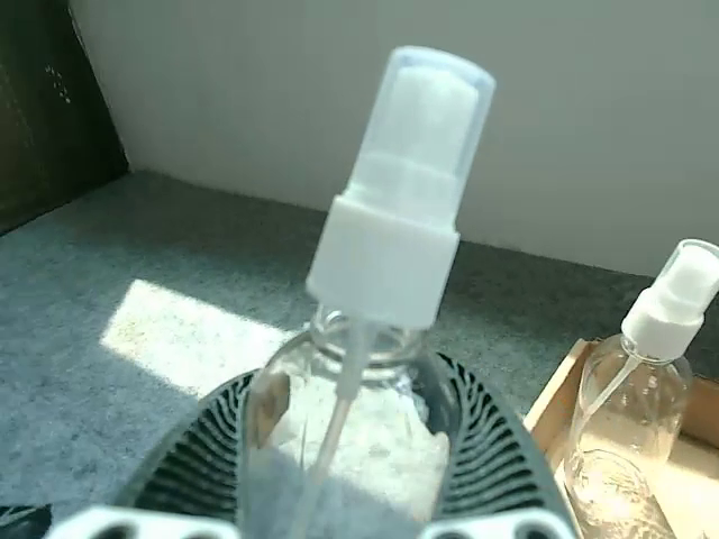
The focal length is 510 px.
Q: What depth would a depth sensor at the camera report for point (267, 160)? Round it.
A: 54 centimetres.
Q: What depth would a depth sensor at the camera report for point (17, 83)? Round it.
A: 56 centimetres.
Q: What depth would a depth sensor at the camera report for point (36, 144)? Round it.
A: 59 centimetres.
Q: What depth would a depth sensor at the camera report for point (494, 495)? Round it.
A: 8 centimetres.
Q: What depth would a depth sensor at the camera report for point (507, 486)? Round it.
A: 8 centimetres.
